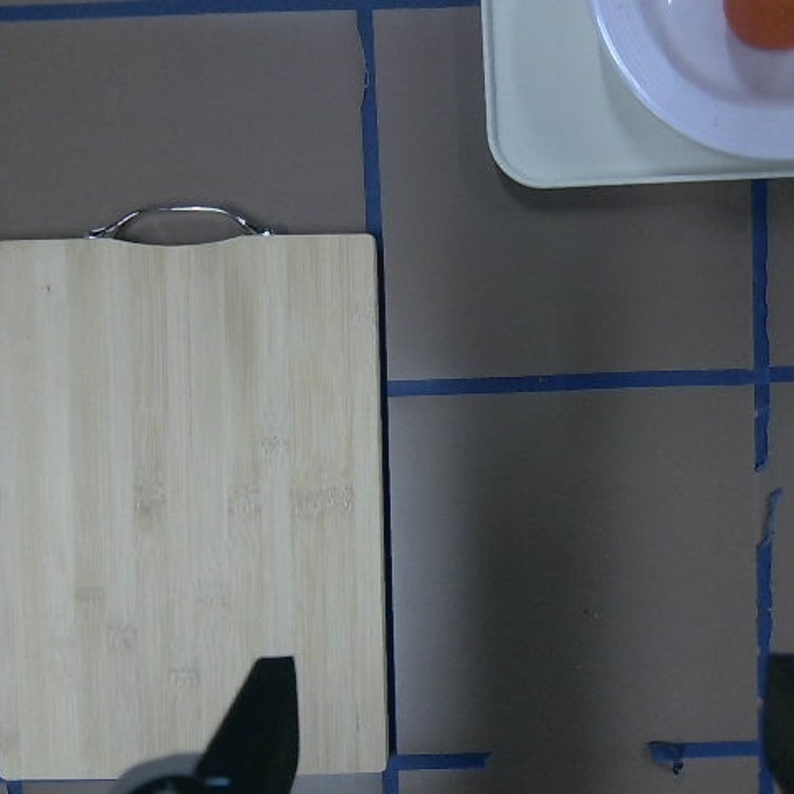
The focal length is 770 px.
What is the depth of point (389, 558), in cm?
48.5
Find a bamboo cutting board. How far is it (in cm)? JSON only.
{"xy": [182, 396], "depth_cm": 47.0}
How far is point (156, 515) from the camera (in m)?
0.47
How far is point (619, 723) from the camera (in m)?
0.49
